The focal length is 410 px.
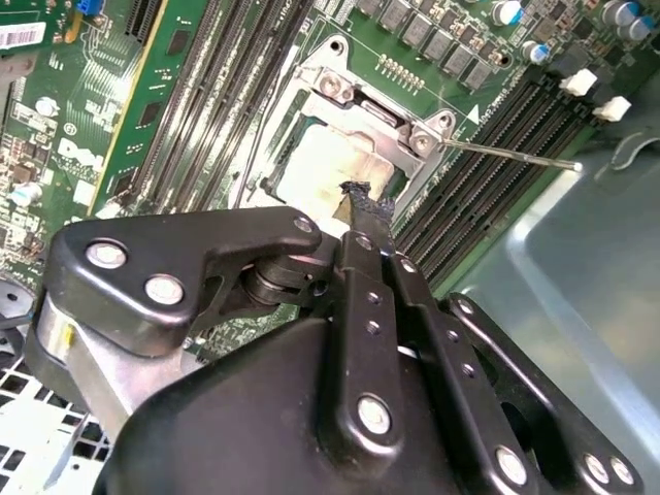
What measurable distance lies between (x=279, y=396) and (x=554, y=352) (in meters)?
0.131

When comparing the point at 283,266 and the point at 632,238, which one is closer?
the point at 283,266

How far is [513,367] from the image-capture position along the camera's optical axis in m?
0.102

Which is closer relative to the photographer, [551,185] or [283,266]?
[283,266]

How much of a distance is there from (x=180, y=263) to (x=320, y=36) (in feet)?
0.396

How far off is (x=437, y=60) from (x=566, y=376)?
0.423ft

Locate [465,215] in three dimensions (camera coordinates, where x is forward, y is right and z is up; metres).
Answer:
(0.200, 0.067, 0.015)

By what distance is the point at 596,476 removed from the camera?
0.077 meters

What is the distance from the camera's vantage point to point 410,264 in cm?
13.1

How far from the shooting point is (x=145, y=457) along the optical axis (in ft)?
0.162

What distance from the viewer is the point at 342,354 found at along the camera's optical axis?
0.072 metres

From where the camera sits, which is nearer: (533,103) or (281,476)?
(281,476)

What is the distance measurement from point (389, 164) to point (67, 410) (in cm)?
23.9

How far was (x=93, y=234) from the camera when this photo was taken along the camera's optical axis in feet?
0.237

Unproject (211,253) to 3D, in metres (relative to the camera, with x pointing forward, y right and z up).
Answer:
(0.085, -0.024, -0.002)

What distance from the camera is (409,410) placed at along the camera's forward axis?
77 millimetres

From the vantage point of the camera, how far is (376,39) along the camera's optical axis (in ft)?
0.527

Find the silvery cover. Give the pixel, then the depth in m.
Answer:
(384,117), 0.171 m
